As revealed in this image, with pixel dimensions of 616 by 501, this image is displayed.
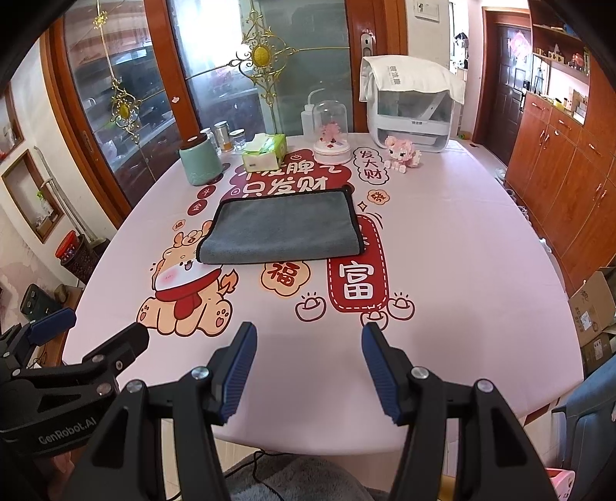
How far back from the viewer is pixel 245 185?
1.899 feet

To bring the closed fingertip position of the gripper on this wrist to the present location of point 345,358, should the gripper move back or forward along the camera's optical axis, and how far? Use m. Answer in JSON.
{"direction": "forward", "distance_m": 0.160}

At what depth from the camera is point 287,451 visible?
22.2cm

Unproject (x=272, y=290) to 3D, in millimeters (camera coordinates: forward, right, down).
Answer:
(369, -57, 40)

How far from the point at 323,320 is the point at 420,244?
22.6 centimetres

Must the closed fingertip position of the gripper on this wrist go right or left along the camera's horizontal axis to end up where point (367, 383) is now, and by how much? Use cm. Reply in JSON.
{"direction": "right", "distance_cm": 7.2}

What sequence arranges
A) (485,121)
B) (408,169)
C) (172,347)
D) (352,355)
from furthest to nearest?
(485,121) > (408,169) > (172,347) > (352,355)

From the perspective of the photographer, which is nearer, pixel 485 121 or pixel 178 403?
pixel 178 403

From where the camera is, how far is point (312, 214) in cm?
45.4

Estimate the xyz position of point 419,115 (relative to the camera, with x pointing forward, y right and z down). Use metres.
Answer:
(0.536, 0.326, -0.437)

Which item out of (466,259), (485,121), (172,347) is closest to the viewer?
(172,347)

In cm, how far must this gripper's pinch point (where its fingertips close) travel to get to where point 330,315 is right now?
20.7

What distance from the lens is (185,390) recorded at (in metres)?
0.07

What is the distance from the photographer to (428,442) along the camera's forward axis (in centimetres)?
4.6

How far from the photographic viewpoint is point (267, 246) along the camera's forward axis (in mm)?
405

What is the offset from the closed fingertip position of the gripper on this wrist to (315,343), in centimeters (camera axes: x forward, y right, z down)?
(17.8, 0.8, 7.1)

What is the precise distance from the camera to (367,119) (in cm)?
66.3

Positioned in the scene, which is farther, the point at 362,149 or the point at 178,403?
the point at 362,149

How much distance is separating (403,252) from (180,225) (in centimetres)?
50.1

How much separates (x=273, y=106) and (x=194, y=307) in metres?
0.78

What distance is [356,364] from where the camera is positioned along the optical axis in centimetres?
28.3

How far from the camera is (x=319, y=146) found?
58.3cm

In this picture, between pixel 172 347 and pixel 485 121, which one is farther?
pixel 485 121

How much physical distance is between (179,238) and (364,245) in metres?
0.40

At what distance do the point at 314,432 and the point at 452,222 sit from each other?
17.88 inches

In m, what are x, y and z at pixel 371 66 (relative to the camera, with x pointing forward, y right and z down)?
(0.441, 0.165, -0.519)

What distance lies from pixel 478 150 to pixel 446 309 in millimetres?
3119
